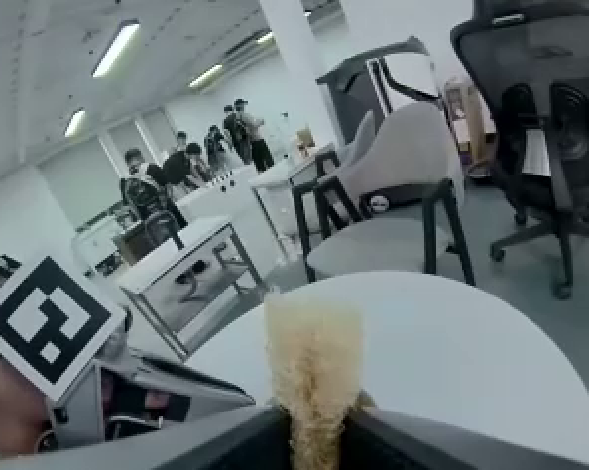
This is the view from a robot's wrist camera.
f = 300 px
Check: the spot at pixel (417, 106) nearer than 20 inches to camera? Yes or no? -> No.
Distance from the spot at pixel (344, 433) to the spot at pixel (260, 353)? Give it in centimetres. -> 30.7 centimetres.
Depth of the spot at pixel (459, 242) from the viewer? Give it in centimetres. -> 78.5 centimetres.
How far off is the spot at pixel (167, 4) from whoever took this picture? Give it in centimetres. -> 293.6 centimetres.
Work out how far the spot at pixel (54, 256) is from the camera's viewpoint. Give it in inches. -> 5.9 inches.
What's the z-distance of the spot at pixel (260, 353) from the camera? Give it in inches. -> 14.8 inches.
